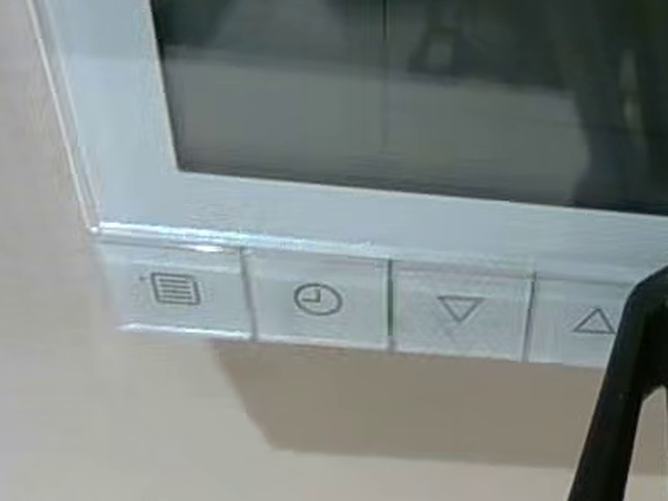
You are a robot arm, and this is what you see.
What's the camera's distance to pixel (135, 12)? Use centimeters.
around 11.2 centimeters
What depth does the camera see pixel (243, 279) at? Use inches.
around 5.2 inches
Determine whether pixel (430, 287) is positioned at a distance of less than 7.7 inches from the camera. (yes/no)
yes
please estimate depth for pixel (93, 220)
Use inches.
around 5.1 inches
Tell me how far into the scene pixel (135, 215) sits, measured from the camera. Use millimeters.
around 129 millimeters
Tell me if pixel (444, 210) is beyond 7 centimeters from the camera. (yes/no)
yes
